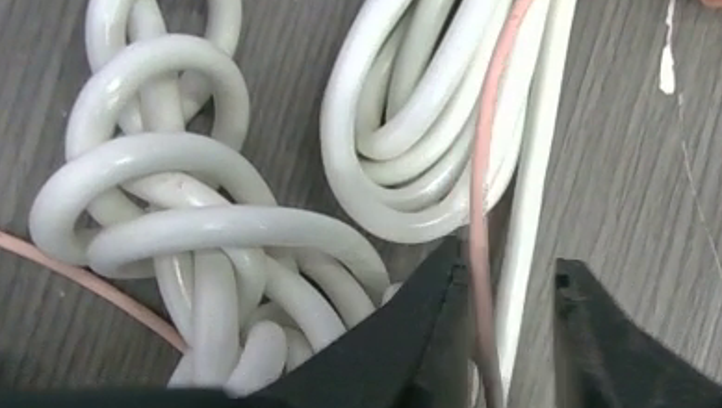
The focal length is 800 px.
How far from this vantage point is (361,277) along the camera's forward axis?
0.577ft

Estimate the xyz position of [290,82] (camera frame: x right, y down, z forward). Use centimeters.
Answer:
(-1.5, -2.8, 19.3)

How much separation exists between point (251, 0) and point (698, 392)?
14.5 centimetres

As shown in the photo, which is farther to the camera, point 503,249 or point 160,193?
point 503,249

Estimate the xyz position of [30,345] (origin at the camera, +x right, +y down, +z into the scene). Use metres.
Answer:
(-0.069, 0.030, 0.192)

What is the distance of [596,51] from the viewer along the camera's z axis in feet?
0.648

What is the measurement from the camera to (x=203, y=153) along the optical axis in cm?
15.5

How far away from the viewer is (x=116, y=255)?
0.152m

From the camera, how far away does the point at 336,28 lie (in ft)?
0.632

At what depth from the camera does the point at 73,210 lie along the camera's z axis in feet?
0.489

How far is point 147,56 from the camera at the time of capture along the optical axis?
0.155m

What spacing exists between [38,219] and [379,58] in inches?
2.79

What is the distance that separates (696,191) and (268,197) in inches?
4.42

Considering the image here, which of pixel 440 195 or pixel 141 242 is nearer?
pixel 141 242

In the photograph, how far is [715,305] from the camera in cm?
20.4

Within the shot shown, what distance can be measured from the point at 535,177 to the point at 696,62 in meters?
0.058

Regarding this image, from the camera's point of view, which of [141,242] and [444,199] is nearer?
[141,242]
